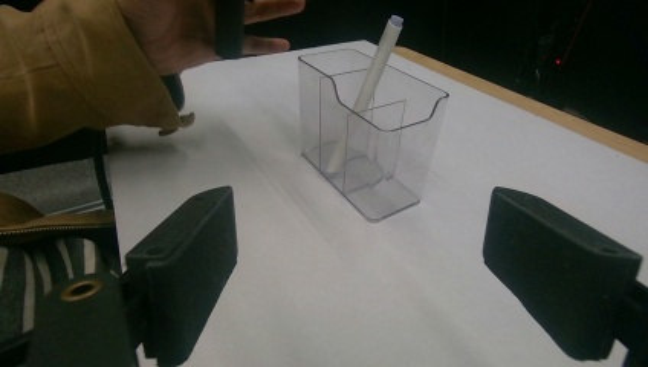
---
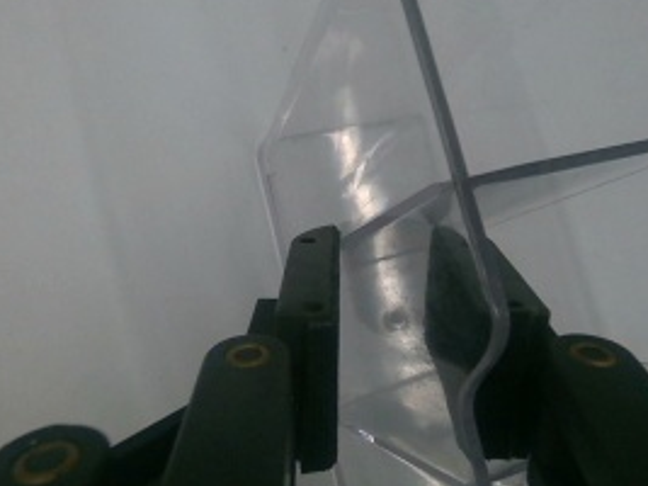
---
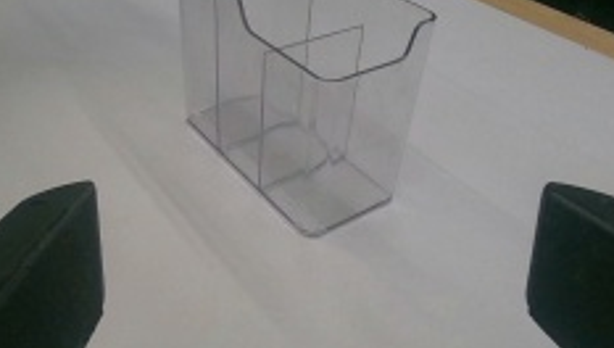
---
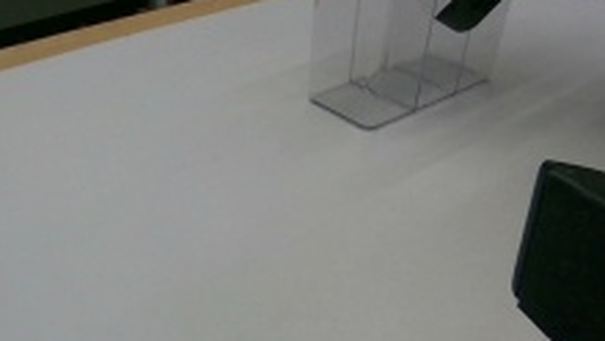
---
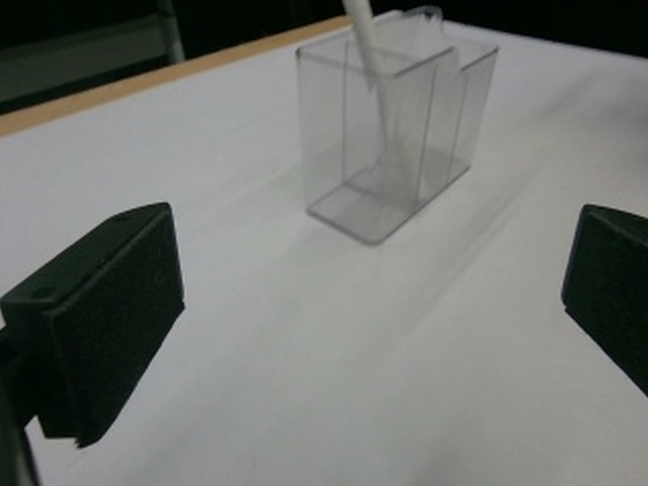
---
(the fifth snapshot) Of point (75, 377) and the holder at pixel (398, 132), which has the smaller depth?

point (75, 377)

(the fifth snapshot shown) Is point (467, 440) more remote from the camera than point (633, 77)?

no

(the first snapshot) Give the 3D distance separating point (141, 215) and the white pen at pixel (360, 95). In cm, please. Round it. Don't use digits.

twenty-two centimetres

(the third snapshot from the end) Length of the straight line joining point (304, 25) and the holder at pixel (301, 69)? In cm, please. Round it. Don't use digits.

nine centimetres

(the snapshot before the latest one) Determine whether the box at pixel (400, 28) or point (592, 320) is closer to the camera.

point (592, 320)

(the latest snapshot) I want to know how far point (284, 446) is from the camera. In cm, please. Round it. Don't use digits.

eighteen centimetres

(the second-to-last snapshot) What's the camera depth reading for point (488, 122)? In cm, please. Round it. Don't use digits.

forty-one centimetres

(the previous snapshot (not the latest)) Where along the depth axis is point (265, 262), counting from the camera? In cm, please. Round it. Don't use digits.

twenty-nine centimetres

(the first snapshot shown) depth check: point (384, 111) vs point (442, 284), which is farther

point (384, 111)

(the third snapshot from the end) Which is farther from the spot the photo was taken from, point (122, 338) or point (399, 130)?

point (399, 130)

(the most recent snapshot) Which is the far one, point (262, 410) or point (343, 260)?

point (343, 260)

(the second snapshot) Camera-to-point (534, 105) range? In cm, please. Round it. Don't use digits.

twenty centimetres

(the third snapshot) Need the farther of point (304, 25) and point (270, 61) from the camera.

point (304, 25)

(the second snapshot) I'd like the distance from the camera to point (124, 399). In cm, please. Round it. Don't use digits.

fourteen centimetres

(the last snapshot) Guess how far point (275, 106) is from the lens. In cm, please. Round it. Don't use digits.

forty-three centimetres

